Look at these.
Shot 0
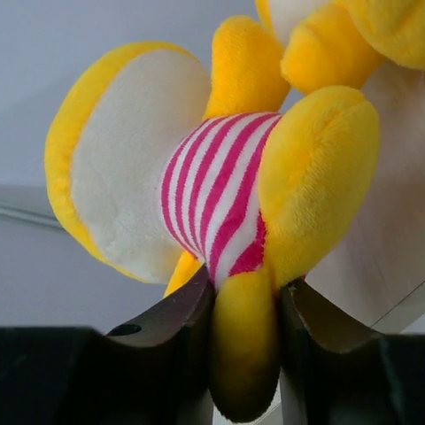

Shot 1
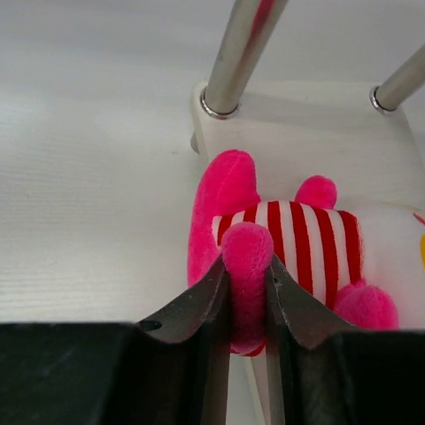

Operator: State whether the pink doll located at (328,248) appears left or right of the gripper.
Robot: right
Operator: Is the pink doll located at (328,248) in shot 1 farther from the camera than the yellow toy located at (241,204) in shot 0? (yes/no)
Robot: yes
